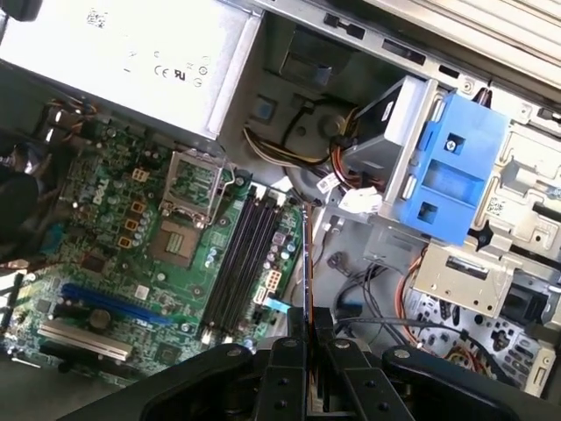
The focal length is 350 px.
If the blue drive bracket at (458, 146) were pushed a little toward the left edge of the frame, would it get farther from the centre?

No.

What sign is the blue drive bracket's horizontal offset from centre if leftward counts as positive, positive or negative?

Negative.

